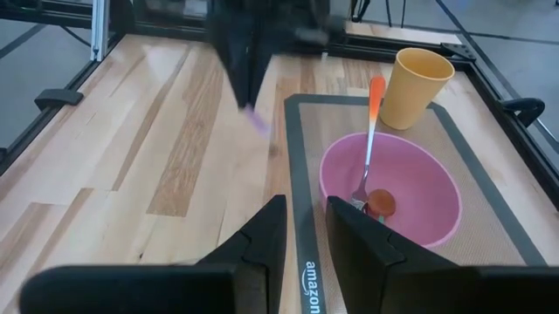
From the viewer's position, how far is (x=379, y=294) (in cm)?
6.2

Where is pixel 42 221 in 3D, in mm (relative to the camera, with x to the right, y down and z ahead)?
(-263, 68, 309)

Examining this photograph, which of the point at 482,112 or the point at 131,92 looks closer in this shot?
the point at 131,92

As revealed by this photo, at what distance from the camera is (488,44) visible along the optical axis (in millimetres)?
2736

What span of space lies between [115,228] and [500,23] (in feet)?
13.42

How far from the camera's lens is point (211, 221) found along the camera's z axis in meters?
0.33

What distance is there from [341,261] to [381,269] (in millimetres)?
27

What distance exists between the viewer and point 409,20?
2926 millimetres

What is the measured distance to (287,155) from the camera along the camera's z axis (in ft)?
1.33

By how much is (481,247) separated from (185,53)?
0.57 metres

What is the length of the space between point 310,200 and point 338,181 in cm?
4.3

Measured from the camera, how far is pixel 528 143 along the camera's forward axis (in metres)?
0.45

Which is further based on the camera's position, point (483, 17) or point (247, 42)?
point (483, 17)

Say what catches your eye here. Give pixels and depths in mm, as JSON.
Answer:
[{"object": "orange-handled fork", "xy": [369, 139], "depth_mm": 338}, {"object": "pink bowl", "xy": [419, 196], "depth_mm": 339}]

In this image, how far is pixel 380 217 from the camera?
1.107ft

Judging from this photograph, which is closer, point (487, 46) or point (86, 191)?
point (86, 191)

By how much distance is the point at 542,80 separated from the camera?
93.10 inches

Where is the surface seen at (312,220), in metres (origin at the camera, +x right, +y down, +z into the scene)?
(0.038, 0.074, 0.341)
